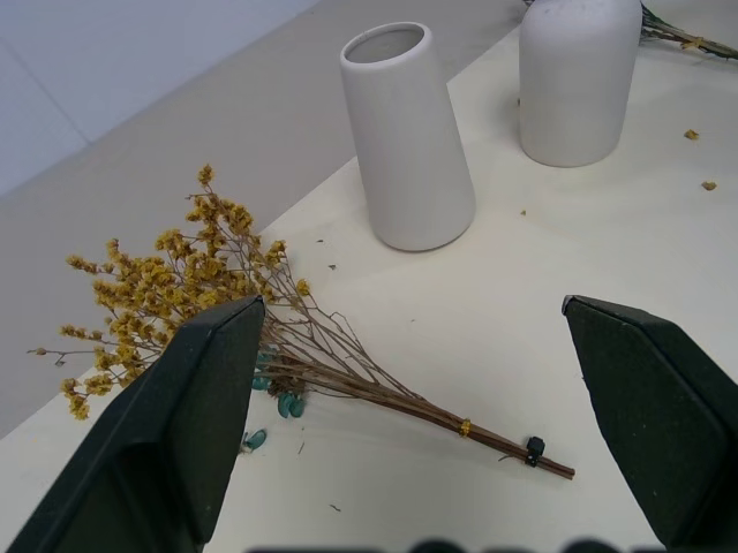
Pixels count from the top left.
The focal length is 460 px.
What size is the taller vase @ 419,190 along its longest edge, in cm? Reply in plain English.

14.8cm or so.

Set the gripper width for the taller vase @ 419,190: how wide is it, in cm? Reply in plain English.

It's about 6.6cm across.

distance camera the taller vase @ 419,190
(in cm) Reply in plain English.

Roughly 30.0cm.

